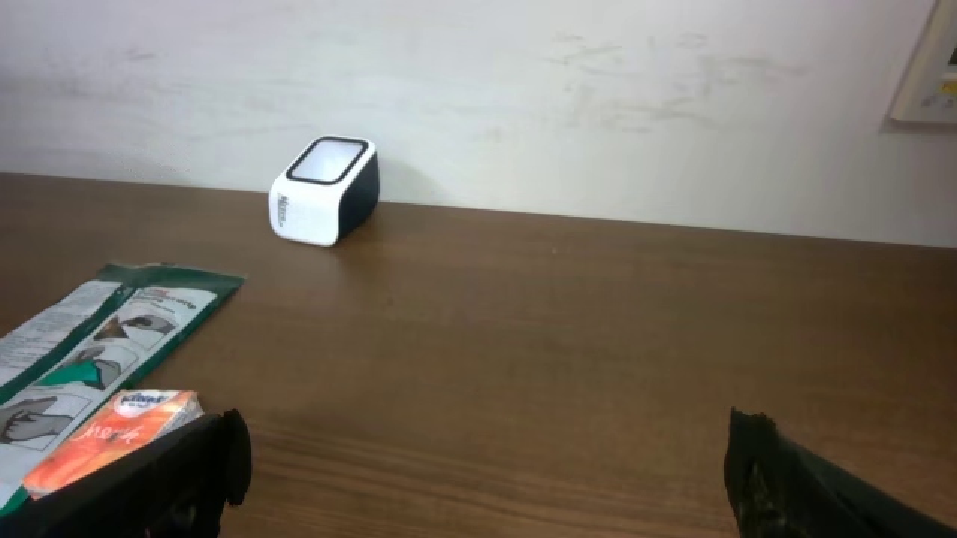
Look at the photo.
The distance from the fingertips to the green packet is 37.9 cm.
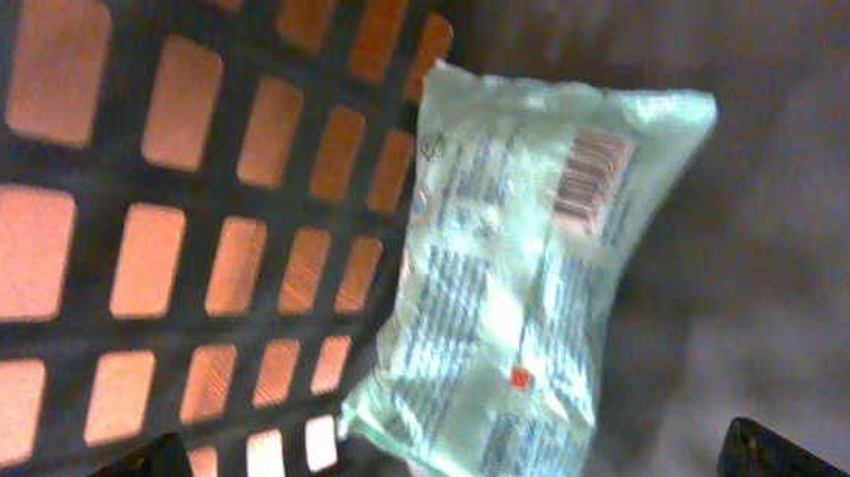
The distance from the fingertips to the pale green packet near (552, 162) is 7.8 cm.
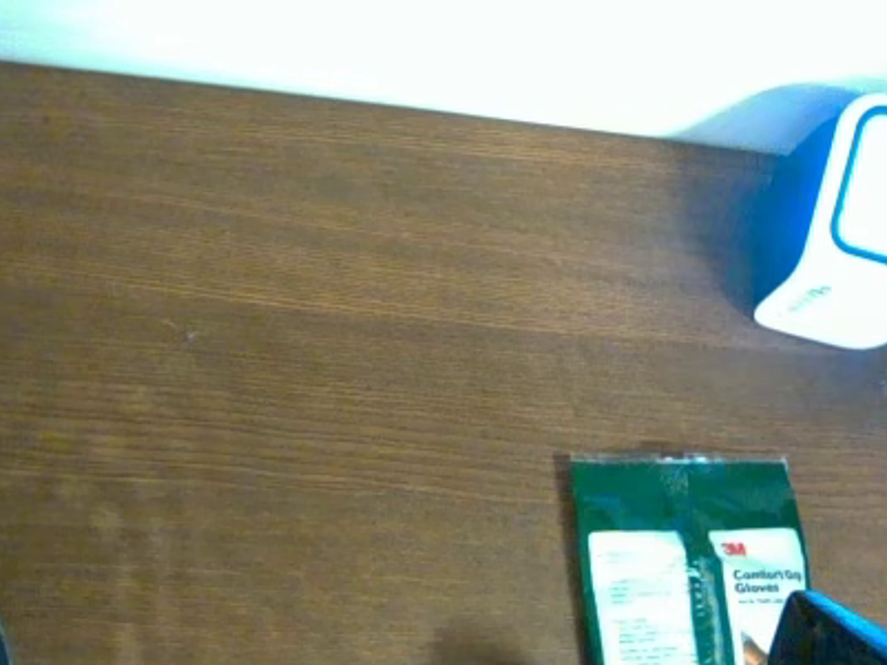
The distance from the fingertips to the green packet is 35.2 cm.
